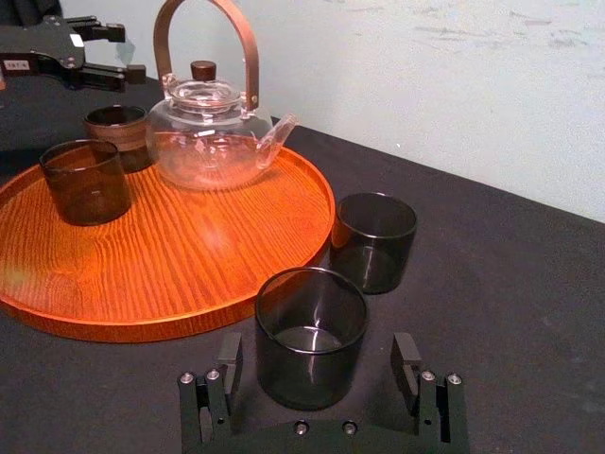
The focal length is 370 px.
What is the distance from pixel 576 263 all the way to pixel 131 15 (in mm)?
849

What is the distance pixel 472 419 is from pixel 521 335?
90mm

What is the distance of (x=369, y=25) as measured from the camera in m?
0.475

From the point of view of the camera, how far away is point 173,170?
39.2cm

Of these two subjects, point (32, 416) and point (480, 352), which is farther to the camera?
point (480, 352)

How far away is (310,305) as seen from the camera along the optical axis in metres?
0.258

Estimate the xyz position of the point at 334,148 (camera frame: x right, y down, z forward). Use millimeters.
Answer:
(42, -120, 532)

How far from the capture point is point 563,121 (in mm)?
401

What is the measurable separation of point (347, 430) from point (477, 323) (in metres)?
0.199

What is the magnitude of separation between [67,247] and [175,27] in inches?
20.74

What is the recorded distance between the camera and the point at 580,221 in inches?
16.14

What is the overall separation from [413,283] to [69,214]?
314 mm

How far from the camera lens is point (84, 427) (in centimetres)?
20.6

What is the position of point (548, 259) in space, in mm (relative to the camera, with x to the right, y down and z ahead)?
(233, 26, 352)

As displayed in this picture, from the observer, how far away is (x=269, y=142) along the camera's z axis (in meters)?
0.390

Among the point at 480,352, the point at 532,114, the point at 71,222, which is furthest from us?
the point at 532,114

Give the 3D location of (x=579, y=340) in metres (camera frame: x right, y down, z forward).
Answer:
(0.205, 0.080, 0.274)

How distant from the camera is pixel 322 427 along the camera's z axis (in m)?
0.122

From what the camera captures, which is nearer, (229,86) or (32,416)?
(32,416)

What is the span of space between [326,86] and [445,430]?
0.505 m

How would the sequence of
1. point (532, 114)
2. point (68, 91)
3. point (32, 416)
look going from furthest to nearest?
point (68, 91)
point (532, 114)
point (32, 416)

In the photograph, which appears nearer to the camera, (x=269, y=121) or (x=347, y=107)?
(x=269, y=121)

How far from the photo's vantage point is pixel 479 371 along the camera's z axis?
0.249 m
